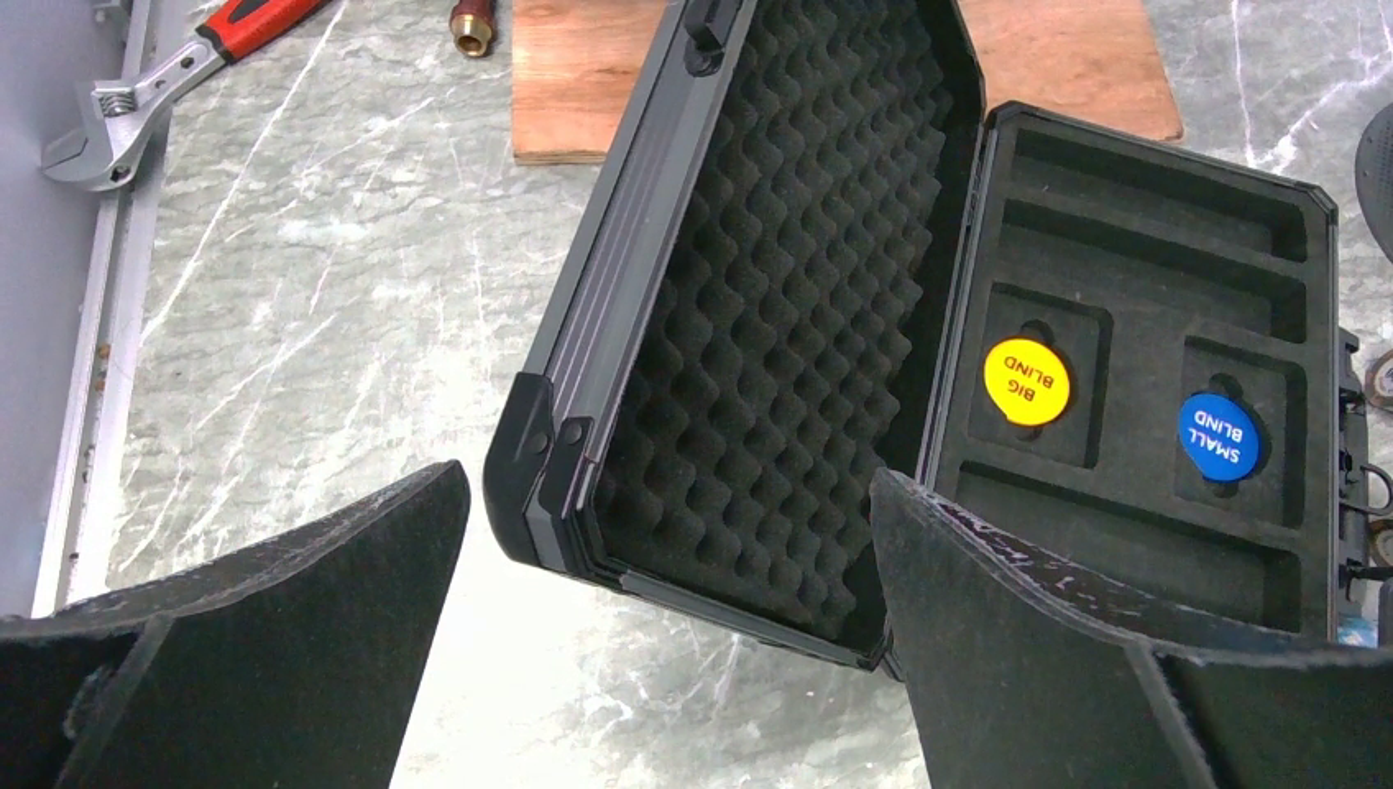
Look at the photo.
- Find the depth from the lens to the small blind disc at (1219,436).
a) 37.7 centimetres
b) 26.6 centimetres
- a)
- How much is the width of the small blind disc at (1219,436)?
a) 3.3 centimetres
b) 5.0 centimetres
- b)
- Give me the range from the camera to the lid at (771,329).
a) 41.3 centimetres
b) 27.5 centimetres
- b)
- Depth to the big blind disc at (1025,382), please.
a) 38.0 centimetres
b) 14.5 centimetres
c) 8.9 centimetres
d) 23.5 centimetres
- a)
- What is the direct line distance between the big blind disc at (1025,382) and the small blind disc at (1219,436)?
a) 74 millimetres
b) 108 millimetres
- b)
